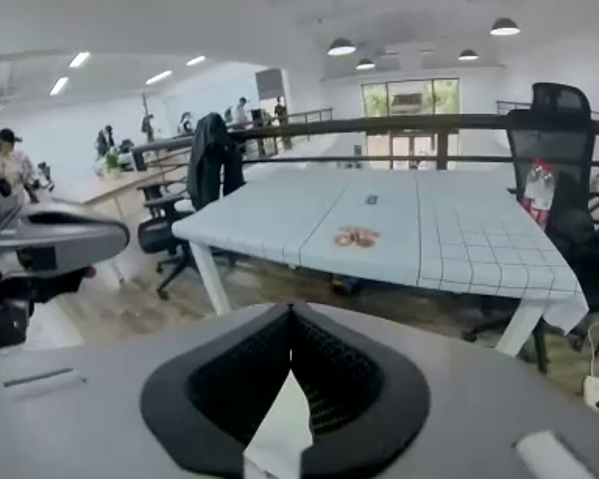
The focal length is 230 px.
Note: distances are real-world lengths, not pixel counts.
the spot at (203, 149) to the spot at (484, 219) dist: 1.44 meters
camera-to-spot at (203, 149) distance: 1.31 meters
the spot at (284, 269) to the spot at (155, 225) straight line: 0.96 meters
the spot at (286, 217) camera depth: 0.79 meters
